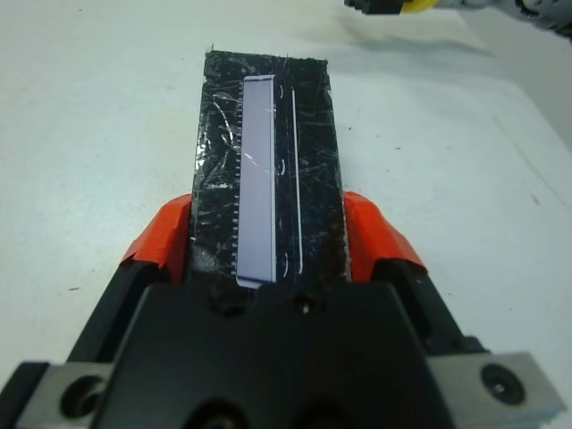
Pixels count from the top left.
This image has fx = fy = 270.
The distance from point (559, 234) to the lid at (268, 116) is eighteen centimetres.
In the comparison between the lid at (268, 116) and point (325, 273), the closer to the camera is point (325, 273).
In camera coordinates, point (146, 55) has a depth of eighteen centimetres.
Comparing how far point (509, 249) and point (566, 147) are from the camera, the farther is point (566, 147).
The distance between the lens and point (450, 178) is sixteen centimetres.
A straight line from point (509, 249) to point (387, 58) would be seventeen centimetres long.
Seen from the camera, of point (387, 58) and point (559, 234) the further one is point (387, 58).
